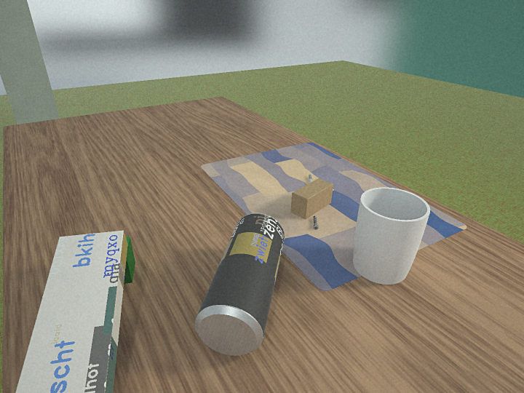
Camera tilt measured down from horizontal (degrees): 30°
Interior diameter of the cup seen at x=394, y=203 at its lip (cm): 5.7 cm
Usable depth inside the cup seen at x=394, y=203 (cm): 7.5 cm
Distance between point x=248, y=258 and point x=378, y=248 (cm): 12.3 cm
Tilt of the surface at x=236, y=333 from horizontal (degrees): 90°
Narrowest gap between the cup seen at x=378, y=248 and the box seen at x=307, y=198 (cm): 7.9 cm
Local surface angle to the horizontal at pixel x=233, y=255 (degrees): 23°
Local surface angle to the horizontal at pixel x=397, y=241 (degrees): 89°
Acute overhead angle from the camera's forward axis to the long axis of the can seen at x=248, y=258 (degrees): 10°
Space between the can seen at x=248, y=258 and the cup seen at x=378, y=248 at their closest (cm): 7.1 cm
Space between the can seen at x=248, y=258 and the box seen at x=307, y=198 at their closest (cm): 7.6 cm
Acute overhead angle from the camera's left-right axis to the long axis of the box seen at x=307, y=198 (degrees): 47°
